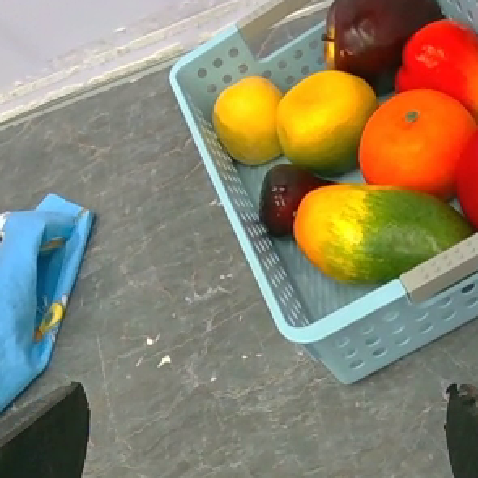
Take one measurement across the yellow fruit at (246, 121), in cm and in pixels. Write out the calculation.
True size ≈ 6.4 cm
Endpoints: (246, 162), (248, 76)
Apparent size = √((248 - 246)² + (162 - 76)²) = 86 px
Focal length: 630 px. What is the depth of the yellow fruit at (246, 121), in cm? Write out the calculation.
Distance = focal length · true size / apparent size = 630 · 6.4 / 86 = 46.9 cm
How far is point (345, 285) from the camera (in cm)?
41.8
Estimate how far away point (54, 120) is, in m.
0.69
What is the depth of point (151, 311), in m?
0.49
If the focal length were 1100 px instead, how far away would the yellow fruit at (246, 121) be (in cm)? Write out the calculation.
Distance = focal length · true size / apparent size = 1100 · 6.4 / 86 = 81.9 cm
